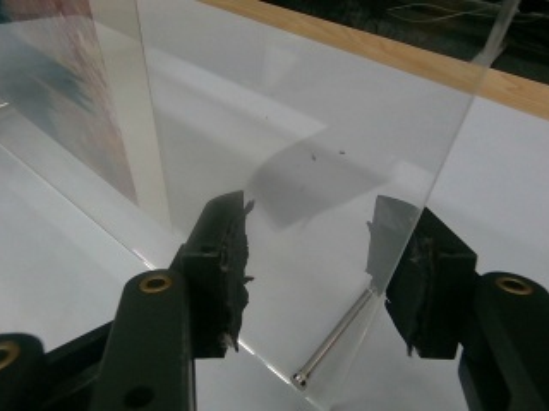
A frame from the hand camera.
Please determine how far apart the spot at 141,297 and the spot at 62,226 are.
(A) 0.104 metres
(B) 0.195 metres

B

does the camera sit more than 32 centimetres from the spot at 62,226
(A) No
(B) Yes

A

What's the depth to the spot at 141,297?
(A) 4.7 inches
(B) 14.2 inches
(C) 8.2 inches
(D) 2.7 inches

D

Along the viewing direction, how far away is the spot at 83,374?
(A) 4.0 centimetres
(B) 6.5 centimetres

B

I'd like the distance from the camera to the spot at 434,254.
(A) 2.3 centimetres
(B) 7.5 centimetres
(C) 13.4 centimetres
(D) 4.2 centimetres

B

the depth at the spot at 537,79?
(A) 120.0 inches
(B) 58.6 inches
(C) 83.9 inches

B

